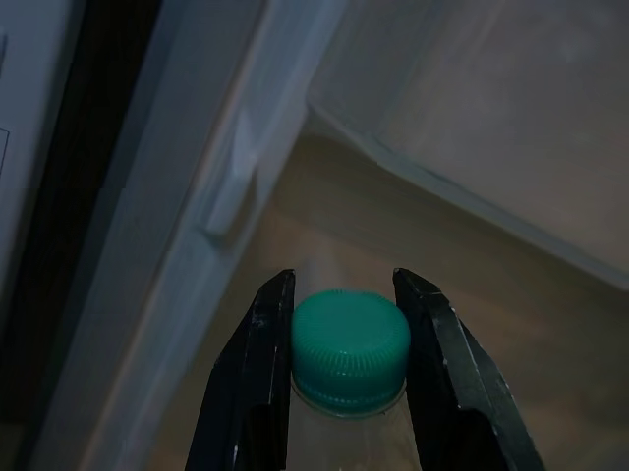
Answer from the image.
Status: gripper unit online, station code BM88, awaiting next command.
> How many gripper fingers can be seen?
There are two gripper fingers in view.
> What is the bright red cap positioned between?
The cap is green, between black gripper fingers.
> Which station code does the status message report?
The reported station code is BM88.
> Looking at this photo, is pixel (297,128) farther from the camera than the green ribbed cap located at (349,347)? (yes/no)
yes
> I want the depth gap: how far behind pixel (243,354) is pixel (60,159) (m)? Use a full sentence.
Along the optical axis, pixel (60,159) lies beyond pixel (243,354) by 0.091 m.
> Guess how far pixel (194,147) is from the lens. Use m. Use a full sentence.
In camera coordinates, pixel (194,147) has a depth of 0.165 m.
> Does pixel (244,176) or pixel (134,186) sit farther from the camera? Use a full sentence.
Ranking pixel (244,176) and pixel (134,186) by depth, the farther comes out as pixel (134,186).
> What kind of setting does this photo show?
A dim, pale compartment, like a fridge interior
